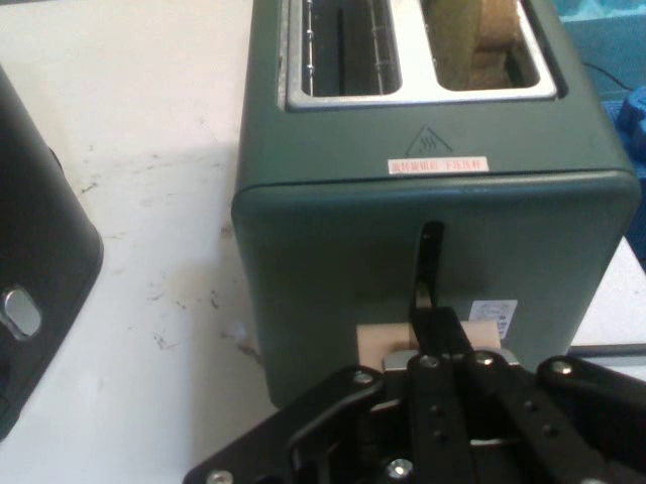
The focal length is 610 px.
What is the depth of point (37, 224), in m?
0.305
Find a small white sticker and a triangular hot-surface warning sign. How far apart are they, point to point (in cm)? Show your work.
Small white sticker: pixel (438, 164), depth ≈ 18.8 cm
Triangular hot-surface warning sign: pixel (434, 138), depth ≈ 19.5 cm
Gap in the image plane ≈ 0.9 cm
Depth gap = 19.5 - 18.8 = 0.7 cm
Total distance = sqrt(gap in the image plane^2 + depth gap^2) = sqrt(0.9^2 + 0.7^2) = 1.1 cm
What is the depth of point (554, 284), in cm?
21.4
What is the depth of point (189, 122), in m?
0.455
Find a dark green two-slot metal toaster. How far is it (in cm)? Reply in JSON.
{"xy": [424, 192], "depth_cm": 18.4}
